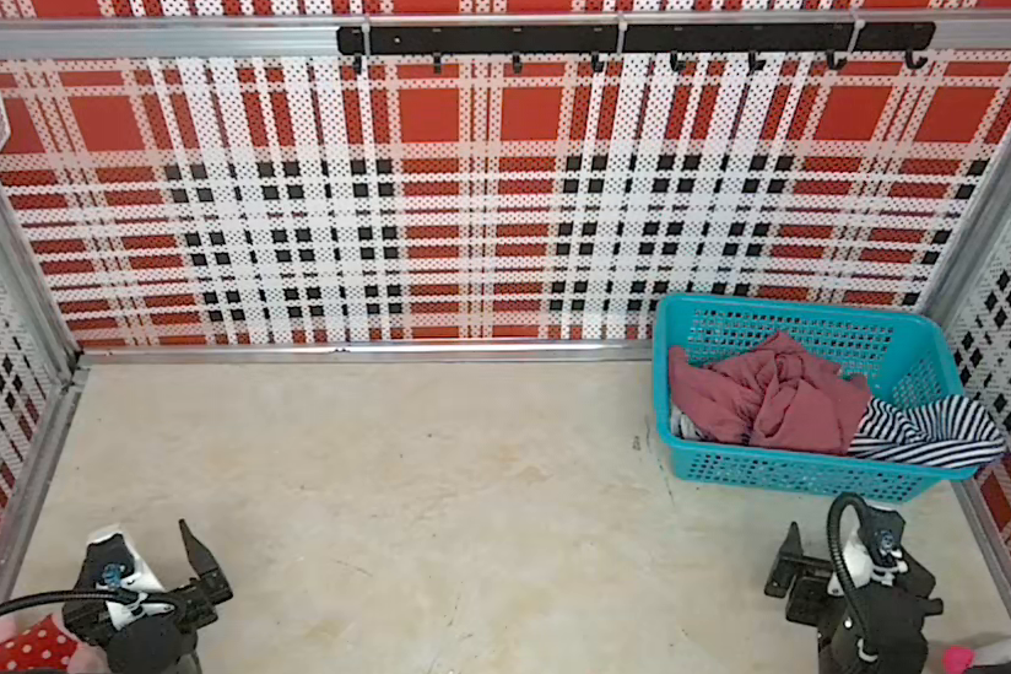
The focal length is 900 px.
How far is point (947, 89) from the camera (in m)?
0.975
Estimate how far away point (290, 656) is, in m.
0.967
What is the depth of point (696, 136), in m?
1.041
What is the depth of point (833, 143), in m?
1.041
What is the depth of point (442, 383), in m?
1.202
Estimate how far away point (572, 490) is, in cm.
111.3
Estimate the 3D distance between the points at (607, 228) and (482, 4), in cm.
34.0
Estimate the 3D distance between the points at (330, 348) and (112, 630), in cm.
58.9
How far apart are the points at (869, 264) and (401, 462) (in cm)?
66.5
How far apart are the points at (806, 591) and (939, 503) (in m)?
0.344
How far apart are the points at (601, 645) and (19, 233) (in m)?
0.853
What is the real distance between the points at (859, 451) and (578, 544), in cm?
35.6
